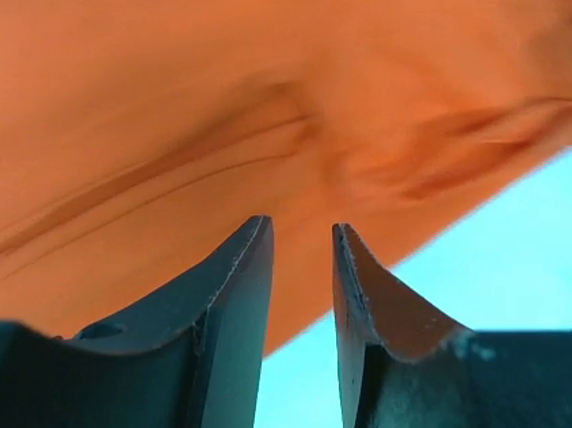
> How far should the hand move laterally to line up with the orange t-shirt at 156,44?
left by 6.1cm
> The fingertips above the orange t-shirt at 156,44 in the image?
no
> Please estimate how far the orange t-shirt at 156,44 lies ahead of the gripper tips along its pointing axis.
9.2cm
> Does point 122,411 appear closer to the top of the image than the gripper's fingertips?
no
